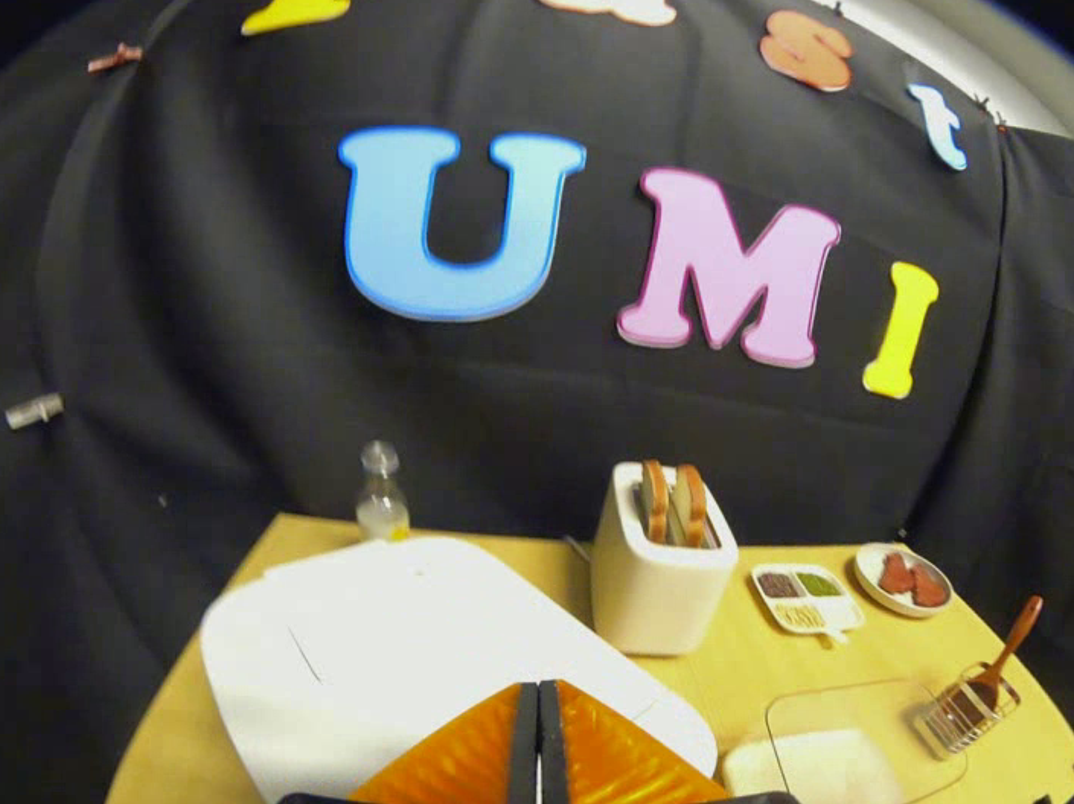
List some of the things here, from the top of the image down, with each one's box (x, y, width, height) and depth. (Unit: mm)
blue letter U: [338, 126, 249, 195]; 563 mm
pink letter M: [617, 168, 224, 200]; 591 mm
glass bottle: [355, 440, 55, 101]; 515 mm
bread slice: [638, 460, 31, 84]; 485 mm
white toaster: [591, 461, 148, 194]; 467 mm
bread slice: [670, 464, 40, 84]; 481 mm

